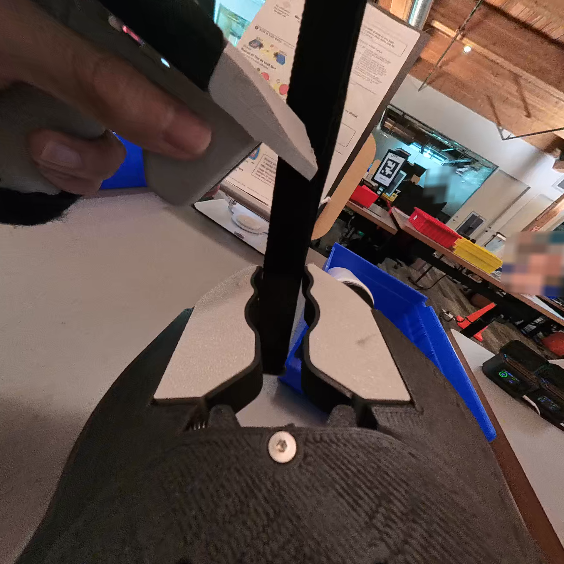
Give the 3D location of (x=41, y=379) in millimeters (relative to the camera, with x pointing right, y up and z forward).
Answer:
(-191, -78, 188)

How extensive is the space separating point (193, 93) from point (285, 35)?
0.53 metres

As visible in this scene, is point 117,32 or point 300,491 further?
point 117,32

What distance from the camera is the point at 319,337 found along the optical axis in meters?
0.08

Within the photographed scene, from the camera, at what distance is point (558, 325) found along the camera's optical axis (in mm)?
3982

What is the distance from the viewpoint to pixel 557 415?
482 mm

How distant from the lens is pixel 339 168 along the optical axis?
439 mm

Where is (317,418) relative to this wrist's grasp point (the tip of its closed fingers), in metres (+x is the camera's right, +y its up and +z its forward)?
(0.041, -0.165, 0.129)

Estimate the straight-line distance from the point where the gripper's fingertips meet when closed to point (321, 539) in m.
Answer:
0.12

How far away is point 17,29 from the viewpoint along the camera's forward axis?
0.07 m

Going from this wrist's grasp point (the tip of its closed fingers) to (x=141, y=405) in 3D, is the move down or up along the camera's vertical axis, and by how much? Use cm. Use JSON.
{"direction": "down", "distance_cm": 4.0}

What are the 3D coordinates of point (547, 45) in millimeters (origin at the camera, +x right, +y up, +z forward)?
(3888, 3459, 3459)

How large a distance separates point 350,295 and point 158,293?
27.8 cm

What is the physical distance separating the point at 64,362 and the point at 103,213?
266 millimetres

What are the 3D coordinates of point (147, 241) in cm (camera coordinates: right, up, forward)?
(-21.2, 6.4, 37.4)

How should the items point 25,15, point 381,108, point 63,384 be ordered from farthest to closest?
point 381,108, point 63,384, point 25,15

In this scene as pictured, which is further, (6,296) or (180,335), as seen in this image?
(6,296)

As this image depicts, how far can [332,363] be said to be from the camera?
0.07 meters

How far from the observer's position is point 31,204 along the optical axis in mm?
109

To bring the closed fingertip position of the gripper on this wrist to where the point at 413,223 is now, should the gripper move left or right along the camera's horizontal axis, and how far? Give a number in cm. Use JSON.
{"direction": "right", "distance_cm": 96.0}

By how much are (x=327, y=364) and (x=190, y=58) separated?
0.10 m

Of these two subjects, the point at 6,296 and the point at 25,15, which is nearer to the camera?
the point at 25,15

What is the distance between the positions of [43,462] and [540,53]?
6291 mm

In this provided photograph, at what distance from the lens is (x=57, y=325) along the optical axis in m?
0.22

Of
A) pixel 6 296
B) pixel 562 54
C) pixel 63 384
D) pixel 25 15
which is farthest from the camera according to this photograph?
pixel 562 54

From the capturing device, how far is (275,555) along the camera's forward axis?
3.7cm

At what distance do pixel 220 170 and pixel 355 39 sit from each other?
0.237 feet
